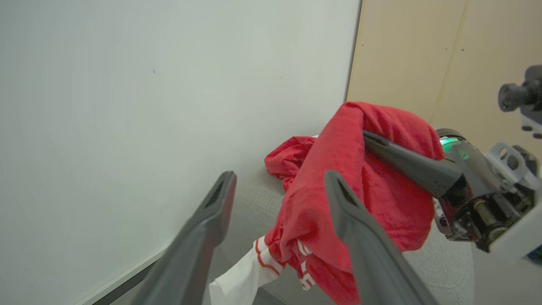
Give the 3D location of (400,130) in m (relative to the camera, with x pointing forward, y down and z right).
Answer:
(0.148, -0.015, 0.088)

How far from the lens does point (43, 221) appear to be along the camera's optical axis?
16.34 inches

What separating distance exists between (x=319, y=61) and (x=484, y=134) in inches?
38.90

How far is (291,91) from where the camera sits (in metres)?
0.995

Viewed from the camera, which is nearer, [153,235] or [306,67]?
[153,235]

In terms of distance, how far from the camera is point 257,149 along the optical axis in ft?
3.006

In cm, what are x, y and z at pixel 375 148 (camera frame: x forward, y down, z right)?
(15.0, -0.3, 7.1)

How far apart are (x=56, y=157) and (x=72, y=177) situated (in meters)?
0.050

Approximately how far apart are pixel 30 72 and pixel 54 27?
8.7cm

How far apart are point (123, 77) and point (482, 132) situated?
162.3 centimetres

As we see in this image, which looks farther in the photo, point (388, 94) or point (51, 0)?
point (388, 94)

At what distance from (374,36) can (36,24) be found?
1.419 metres

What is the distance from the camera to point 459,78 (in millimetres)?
1086

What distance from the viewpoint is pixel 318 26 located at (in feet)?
3.367

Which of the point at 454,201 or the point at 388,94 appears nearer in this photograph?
the point at 454,201

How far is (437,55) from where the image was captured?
3.611 feet

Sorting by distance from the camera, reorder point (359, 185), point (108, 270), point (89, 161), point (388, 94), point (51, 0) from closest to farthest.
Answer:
1. point (359, 185)
2. point (51, 0)
3. point (89, 161)
4. point (108, 270)
5. point (388, 94)

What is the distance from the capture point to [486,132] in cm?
113.6

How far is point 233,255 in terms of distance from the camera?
588 millimetres

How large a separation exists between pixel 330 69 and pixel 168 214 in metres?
1.116

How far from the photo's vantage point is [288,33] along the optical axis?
85.9 cm

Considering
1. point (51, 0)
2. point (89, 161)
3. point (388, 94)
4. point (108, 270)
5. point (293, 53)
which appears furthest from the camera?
point (388, 94)

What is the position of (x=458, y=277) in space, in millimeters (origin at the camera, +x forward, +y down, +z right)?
(354, 209, 312)
